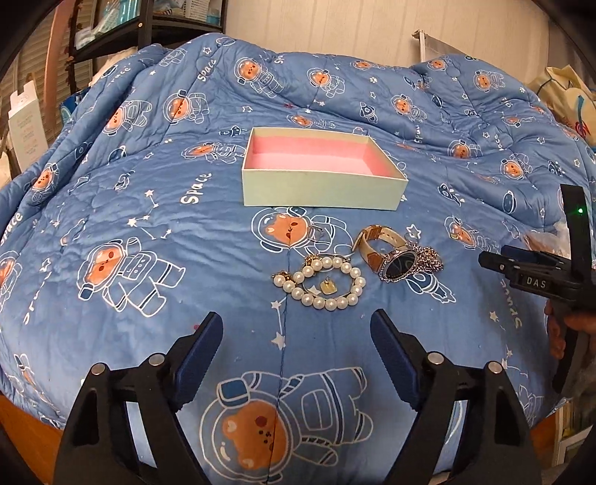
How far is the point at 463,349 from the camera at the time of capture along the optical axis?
0.150m

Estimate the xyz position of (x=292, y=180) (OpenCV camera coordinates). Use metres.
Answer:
(-0.006, -0.078, 0.241)

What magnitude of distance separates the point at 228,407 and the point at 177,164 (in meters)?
0.346

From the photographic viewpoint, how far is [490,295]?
19.6 centimetres

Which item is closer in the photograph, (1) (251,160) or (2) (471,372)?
(2) (471,372)

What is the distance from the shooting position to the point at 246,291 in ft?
0.583

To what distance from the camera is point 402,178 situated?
10.34 inches

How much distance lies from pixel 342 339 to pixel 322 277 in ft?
0.201

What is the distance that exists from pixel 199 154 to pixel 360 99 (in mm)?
442

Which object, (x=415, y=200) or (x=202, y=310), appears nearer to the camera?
(x=202, y=310)

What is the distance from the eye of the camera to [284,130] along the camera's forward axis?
331 millimetres

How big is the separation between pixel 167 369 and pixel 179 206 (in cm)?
22.3

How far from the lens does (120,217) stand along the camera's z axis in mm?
222

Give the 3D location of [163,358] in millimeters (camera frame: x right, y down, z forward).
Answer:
(-51, 41, 69)

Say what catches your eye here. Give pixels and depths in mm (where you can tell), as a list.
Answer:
- silver chain (428,257)
- pearl bracelet (328,285)
- watch (387,254)
- open pale green box (320,186): 251 mm
- white carton (26,126)
- blue astronaut quilt (148,243): 200 mm

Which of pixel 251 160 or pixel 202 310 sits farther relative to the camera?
pixel 251 160

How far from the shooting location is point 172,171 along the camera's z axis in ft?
0.975

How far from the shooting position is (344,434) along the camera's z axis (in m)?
0.106
